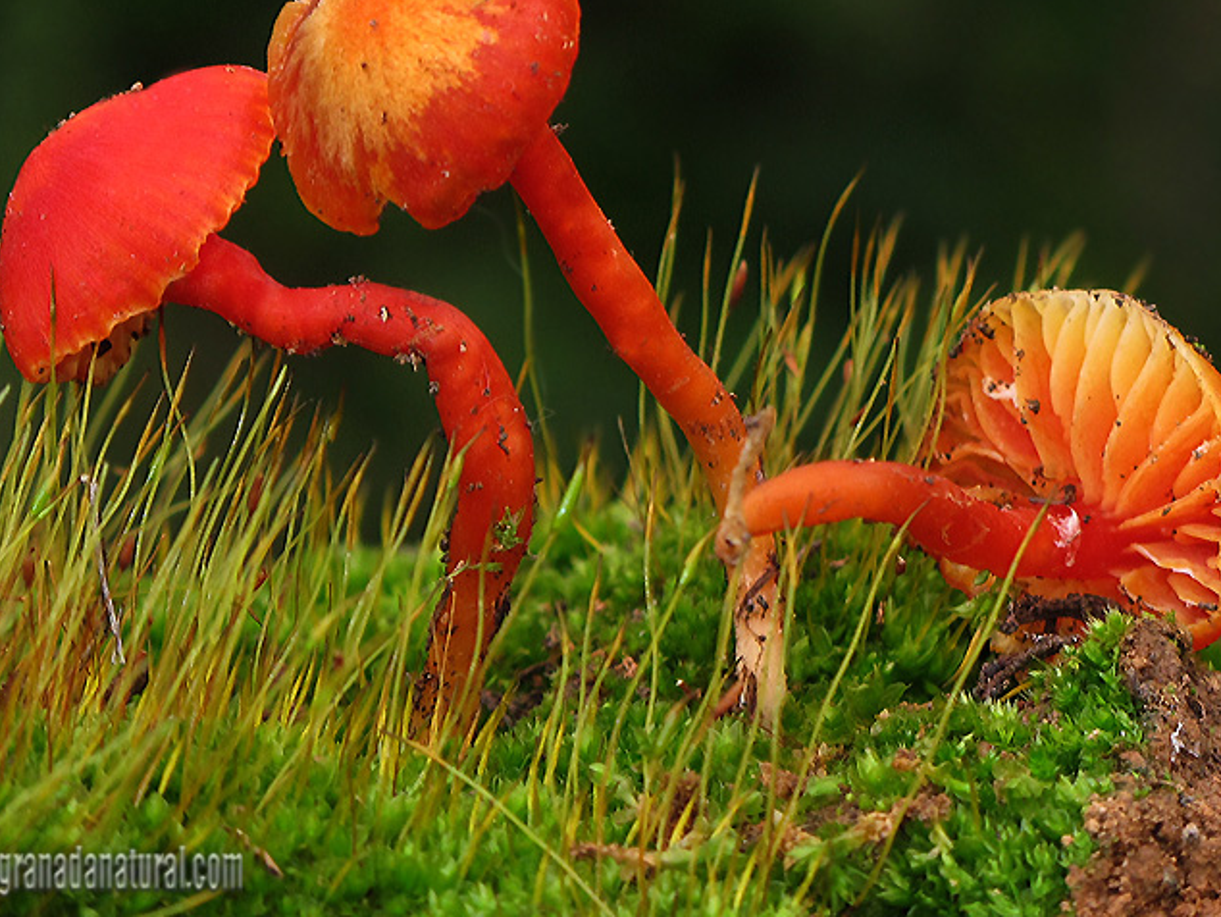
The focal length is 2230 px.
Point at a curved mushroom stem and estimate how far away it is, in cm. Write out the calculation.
Position in the image: (657, 370)
Edge pixels: (542, 131), (780, 675)
Size in pixels = √((780 − 542)² + (675 − 131)²) = 594 px
Physical size ≈ 3.0 cm
Depth = focal length × physical size ÷ size in pixels = 2230 × 3.0 ÷ 594 = 11.3 cm
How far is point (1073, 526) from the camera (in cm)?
11.5
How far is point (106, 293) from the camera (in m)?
0.107
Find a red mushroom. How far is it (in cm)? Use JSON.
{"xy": [465, 124], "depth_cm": 10.4}
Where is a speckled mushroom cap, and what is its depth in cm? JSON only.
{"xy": [1108, 449], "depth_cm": 11.4}
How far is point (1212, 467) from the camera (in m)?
0.111
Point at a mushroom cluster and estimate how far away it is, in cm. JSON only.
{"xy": [468, 122], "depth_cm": 10.4}
